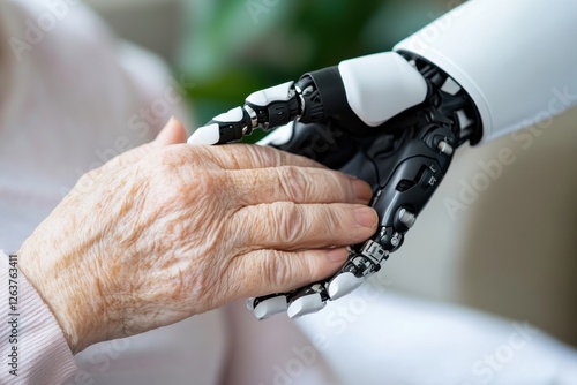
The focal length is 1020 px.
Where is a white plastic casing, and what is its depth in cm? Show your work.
Position in the image: (381, 87)
Opposite edges: (343, 82), (426, 90)
Size in the image = √((426 - 343)² + (90 - 82)²) = 83 px
Real size ≈ 4.0 cm
Distance from the camera = focal length × real size / size in the image = 1020 × 4.0 / 83 = 49.2 cm
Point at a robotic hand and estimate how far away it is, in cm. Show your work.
Position in the image: (360, 146)
Opposite edges: (252, 310), (420, 59)
Size in the image = √((420 - 252)² + (310 - 59)²) = 302 px
Real size ≈ 14.5 cm
Distance from the camera = focal length × real size / size in the image = 1020 × 14.5 / 302 = 49.0 cm
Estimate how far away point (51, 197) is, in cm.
55.9
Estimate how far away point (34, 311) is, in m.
0.447
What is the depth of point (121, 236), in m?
0.458
